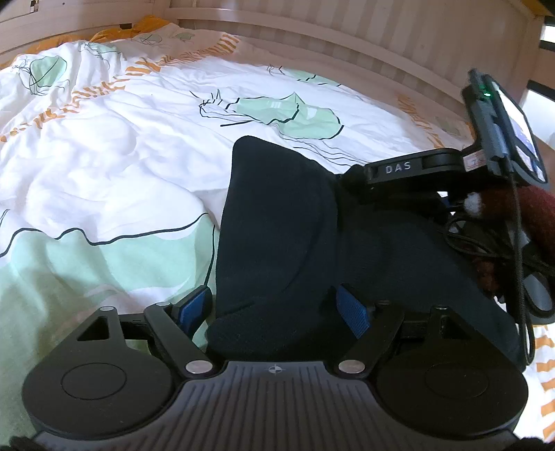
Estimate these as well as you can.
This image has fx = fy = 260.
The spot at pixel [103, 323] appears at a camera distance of 7.9 centimeters.
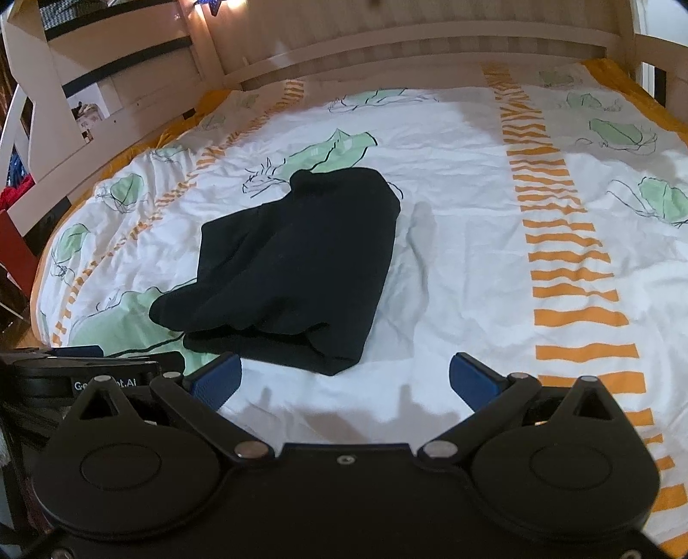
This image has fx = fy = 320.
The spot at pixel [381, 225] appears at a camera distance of 30.5 centimeters.
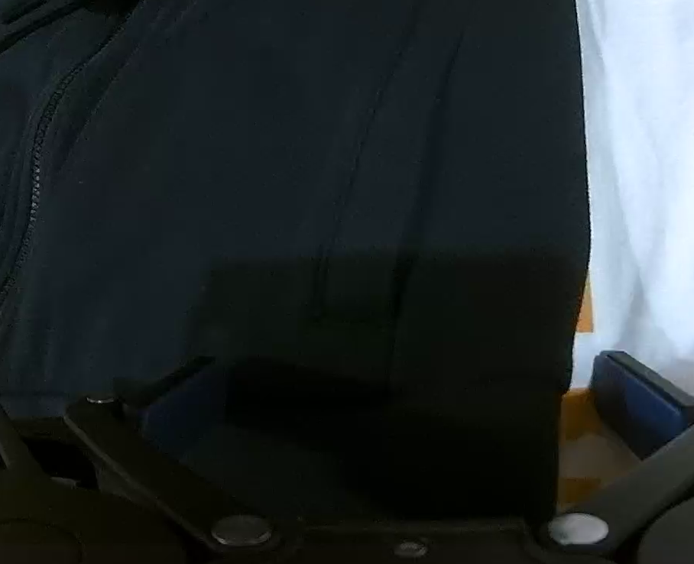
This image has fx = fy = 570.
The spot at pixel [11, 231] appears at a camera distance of 21.2 centimeters.
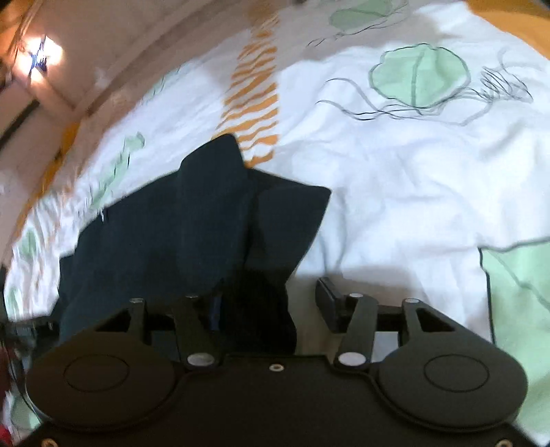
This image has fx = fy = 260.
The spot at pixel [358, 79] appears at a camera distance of 21.5 centimeters.
